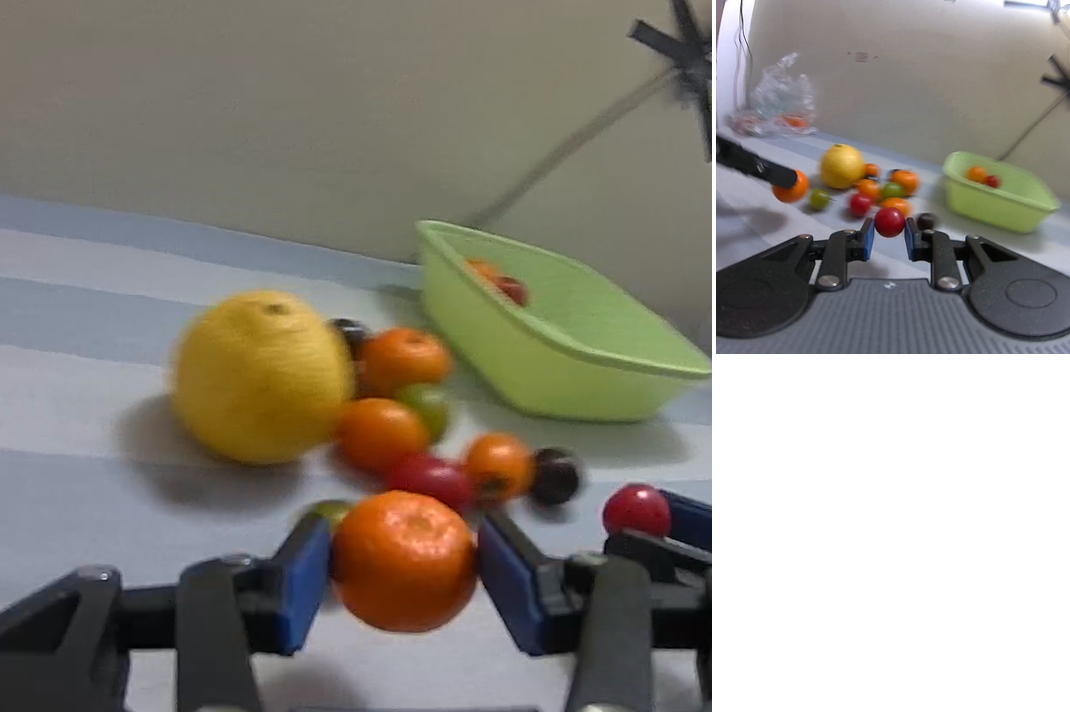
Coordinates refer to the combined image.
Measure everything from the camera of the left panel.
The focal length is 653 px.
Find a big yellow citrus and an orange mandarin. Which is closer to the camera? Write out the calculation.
Big yellow citrus: pixel (264, 377), depth ≈ 21.0 cm
Orange mandarin: pixel (404, 561), depth ≈ 13.0 cm
Depths: 13.0 < 21.0
Answer: orange mandarin
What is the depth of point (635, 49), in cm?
46.6
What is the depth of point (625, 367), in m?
0.334
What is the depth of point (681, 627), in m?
0.089
